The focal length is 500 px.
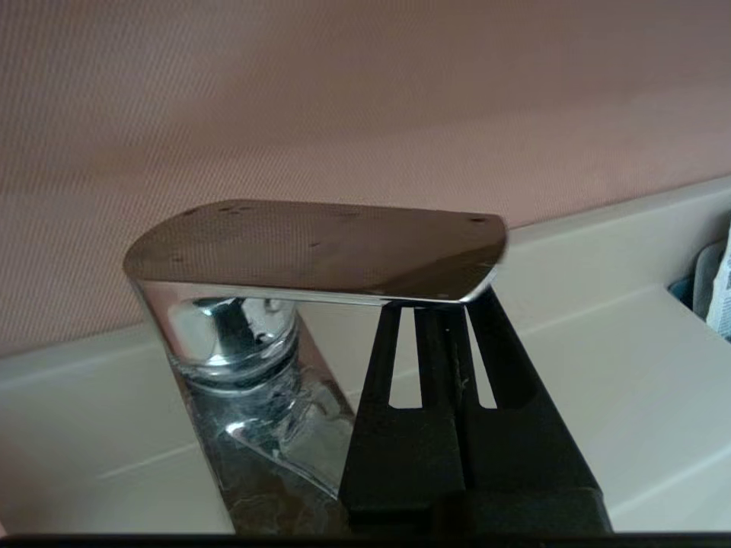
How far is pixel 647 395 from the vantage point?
0.279 meters

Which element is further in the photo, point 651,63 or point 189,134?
point 651,63

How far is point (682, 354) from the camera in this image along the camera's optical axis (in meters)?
0.302

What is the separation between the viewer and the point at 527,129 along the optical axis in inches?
9.31

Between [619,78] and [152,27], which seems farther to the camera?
[619,78]

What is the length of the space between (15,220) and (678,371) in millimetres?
342

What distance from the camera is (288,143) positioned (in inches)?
7.68

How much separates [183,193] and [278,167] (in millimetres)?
37

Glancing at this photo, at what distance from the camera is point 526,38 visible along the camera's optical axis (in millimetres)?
206

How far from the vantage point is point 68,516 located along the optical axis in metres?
0.230

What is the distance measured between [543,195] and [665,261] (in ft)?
0.428

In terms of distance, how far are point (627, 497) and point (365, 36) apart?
24.2cm

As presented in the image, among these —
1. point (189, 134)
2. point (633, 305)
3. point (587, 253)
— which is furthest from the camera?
point (633, 305)

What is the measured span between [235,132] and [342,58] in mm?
48

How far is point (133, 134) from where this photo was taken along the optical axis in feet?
0.561

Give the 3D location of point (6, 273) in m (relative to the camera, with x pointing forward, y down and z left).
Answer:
(0.183, 0.000, 0.129)

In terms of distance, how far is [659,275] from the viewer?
1.109 feet

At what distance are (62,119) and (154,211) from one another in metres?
0.043

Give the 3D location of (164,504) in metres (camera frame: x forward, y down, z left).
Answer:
(0.234, 0.109, 0.094)

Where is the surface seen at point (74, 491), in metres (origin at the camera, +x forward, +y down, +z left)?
(0.240, 0.104, 0.139)

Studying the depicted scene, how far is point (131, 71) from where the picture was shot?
160mm

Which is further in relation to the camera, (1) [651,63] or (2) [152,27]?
(1) [651,63]

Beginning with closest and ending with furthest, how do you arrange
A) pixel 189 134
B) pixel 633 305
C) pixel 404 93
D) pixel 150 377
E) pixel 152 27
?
pixel 152 27 < pixel 189 134 < pixel 404 93 < pixel 150 377 < pixel 633 305
